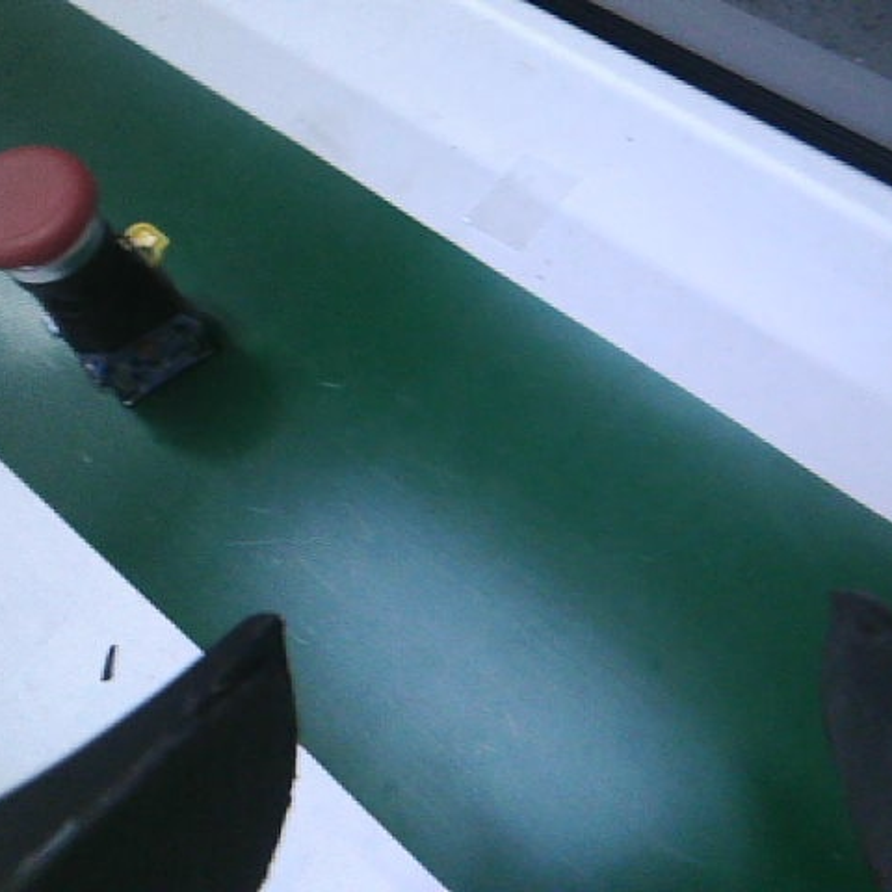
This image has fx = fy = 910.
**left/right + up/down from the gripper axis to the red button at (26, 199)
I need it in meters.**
left by 0.138 meters, up by 0.042 meters

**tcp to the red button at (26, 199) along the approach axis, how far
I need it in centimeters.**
14.3 centimeters

